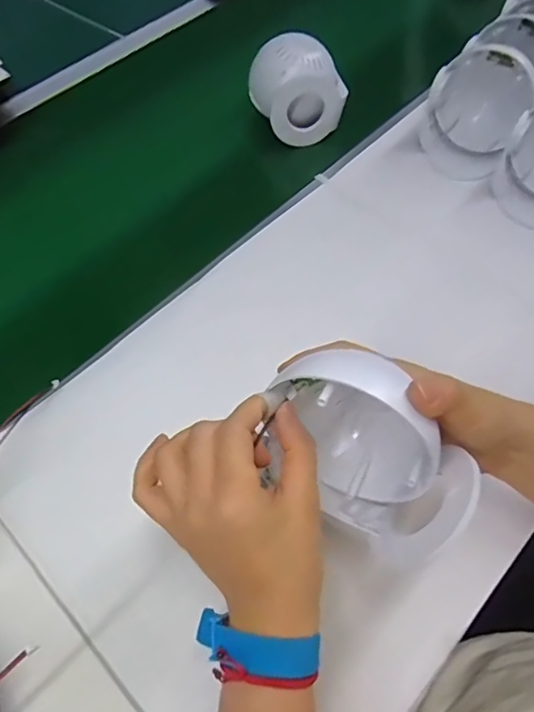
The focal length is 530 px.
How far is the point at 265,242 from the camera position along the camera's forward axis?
2.027 ft

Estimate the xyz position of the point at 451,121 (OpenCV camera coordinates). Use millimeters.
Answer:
(215, -273, 612)

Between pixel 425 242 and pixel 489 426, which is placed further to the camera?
pixel 425 242

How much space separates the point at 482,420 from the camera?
1.027ft

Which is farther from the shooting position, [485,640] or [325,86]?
[325,86]

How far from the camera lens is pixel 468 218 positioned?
58.6cm

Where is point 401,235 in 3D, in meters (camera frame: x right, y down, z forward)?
(0.152, -0.136, 0.594)

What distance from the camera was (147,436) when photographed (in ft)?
1.656

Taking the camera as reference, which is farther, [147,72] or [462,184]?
[147,72]

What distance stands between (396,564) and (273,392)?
5.25 inches

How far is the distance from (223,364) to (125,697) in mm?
310

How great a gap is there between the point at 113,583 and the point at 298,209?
441 mm

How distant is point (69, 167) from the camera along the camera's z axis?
81.4 centimetres

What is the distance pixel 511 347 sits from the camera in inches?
20.45

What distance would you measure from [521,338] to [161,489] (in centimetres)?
39.2

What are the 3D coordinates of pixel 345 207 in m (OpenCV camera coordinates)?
(0.093, -0.177, 0.627)

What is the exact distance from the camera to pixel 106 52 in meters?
0.786

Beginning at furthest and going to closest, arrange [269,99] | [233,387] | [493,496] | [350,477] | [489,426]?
[269,99] > [233,387] > [493,496] > [350,477] > [489,426]

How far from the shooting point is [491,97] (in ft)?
1.901

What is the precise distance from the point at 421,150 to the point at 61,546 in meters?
0.572

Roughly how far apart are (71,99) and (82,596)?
2.423 feet

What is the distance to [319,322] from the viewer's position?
0.598 meters

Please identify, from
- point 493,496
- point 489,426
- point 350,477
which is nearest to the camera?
point 489,426
